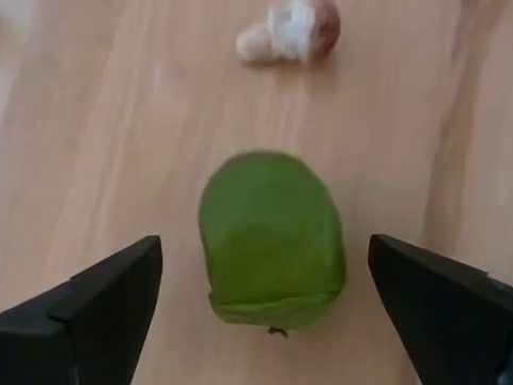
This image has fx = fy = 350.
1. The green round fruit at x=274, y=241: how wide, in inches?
1.5 inches
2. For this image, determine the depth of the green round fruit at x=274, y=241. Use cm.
9.0 centimetres
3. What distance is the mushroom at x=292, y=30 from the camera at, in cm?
11.9 centimetres
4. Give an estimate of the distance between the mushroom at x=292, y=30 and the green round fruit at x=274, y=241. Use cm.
7.5 centimetres
